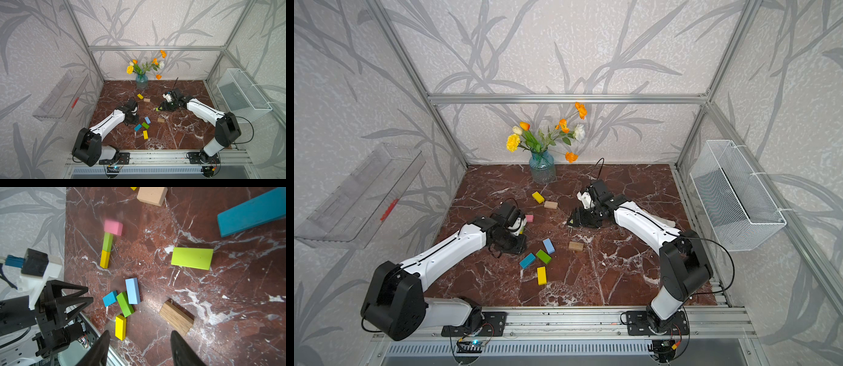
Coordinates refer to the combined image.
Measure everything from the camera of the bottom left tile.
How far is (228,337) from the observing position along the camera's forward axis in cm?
15.9

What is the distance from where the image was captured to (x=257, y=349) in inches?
5.60

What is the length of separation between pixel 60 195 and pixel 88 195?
259 millimetres

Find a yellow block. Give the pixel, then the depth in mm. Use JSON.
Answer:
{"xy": [105, 259], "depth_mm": 308}

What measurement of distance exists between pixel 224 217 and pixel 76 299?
30.0 cm

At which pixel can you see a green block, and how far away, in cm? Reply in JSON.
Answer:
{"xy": [107, 241], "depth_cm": 29.3}

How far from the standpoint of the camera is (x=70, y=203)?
440 mm

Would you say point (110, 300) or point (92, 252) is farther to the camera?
point (92, 252)

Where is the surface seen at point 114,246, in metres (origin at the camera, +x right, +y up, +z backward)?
(-0.075, 0.085, -0.298)

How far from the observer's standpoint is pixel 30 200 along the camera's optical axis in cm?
42.1

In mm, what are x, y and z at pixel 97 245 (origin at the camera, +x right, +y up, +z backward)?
(-147, 100, -349)

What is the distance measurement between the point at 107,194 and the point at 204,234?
0.292 metres

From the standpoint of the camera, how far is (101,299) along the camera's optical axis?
0.361 meters

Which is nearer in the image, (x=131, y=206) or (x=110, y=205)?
(x=131, y=206)

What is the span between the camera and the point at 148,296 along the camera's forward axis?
0.792ft

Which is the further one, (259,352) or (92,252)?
(92,252)

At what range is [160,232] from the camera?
8.33 inches

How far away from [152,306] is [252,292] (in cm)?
16.8

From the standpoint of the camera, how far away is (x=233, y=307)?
153mm
